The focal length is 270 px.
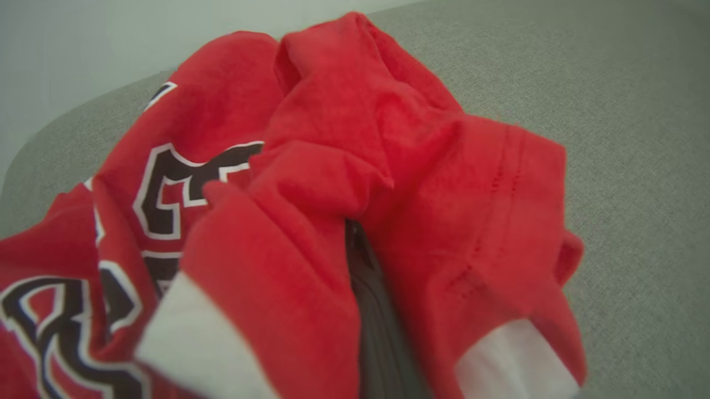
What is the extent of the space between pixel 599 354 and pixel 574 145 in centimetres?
13.2

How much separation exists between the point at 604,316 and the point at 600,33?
0.296 meters

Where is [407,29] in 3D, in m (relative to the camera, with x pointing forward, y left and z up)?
(0.236, -0.047, 0.152)

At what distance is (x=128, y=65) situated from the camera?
196 millimetres

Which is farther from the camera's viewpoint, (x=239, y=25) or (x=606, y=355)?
(x=239, y=25)

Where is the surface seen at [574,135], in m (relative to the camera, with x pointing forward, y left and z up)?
(0.188, -0.158, 0.046)

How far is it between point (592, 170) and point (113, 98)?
12.68 inches

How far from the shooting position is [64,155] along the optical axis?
5.88 inches

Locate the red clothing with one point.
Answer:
(333, 167)

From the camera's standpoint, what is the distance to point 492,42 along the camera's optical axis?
236 millimetres

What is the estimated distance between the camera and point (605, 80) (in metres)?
0.225

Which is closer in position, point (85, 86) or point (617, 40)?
point (85, 86)

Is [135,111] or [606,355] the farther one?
[135,111]

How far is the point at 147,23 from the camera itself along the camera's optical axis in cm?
25.7

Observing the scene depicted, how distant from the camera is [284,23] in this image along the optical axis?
0.262 metres

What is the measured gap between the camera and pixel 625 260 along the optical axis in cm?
14.6

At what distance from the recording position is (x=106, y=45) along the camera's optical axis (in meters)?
0.252

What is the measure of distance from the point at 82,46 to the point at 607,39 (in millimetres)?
518
